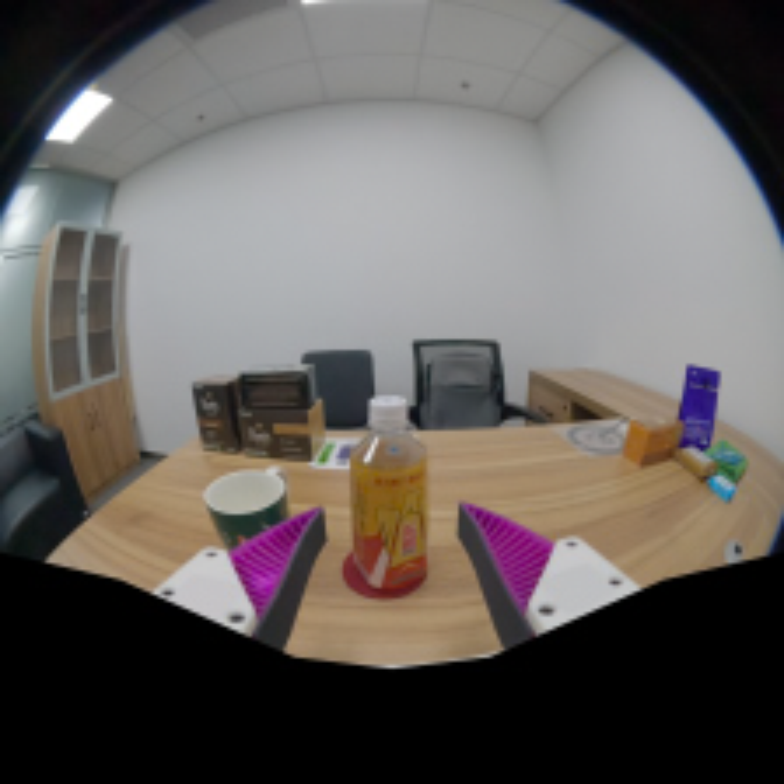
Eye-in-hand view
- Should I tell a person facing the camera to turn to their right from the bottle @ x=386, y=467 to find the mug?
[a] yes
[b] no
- [a]
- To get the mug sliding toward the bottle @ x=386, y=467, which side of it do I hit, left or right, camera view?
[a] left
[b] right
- [a]
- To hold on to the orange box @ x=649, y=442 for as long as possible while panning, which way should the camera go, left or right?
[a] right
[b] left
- [a]
